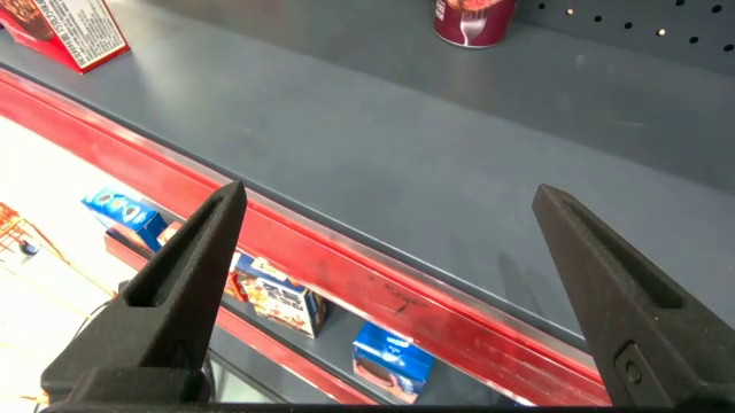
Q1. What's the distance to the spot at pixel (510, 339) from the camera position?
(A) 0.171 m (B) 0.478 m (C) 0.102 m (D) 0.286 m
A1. A

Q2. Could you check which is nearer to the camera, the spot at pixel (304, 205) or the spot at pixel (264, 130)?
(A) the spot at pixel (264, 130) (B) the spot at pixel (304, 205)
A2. B

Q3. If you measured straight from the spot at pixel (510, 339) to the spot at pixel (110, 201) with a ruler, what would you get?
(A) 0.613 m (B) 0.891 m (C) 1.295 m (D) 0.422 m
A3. A

